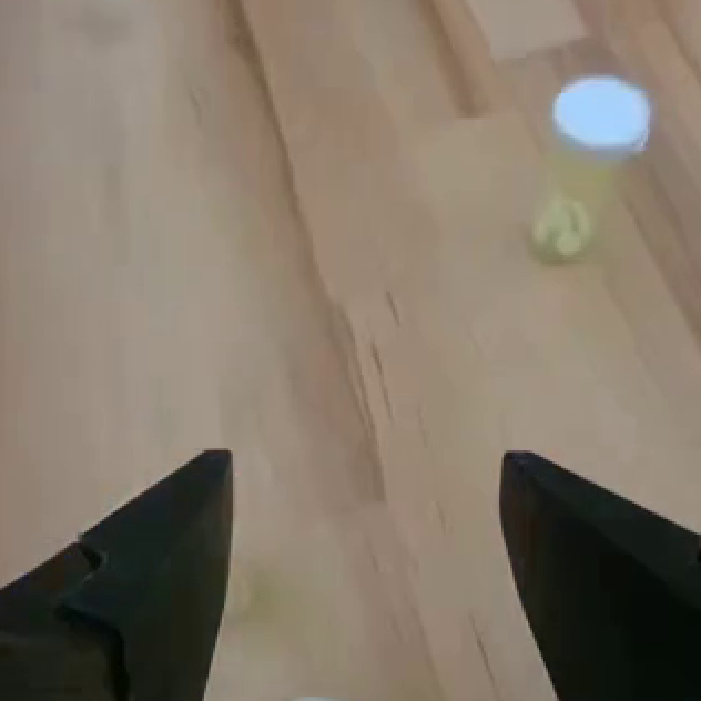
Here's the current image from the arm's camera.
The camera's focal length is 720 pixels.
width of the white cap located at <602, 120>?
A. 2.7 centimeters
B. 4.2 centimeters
A
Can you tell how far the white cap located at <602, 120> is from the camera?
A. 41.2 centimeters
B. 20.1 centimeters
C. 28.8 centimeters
B
